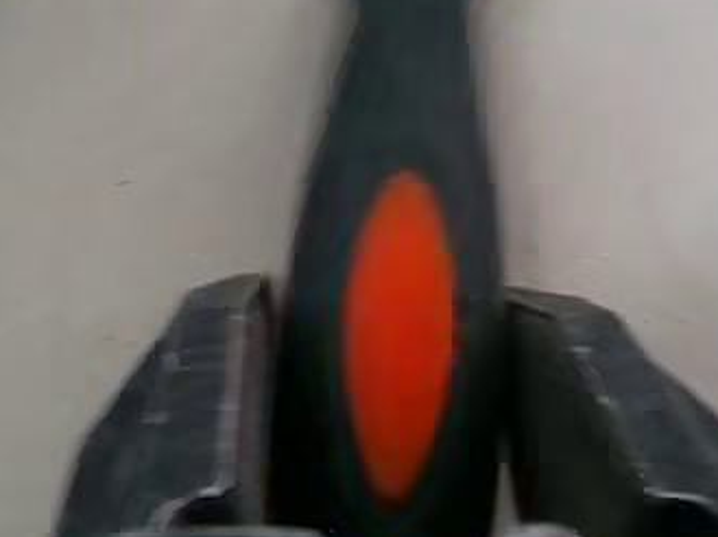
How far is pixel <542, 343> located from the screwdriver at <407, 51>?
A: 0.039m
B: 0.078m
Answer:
A
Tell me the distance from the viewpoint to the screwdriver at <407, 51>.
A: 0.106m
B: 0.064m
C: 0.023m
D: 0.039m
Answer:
A
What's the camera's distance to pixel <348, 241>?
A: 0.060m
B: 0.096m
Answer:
B
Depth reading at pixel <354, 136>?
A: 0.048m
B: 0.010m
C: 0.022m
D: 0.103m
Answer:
D
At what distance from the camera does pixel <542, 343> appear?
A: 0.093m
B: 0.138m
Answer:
A
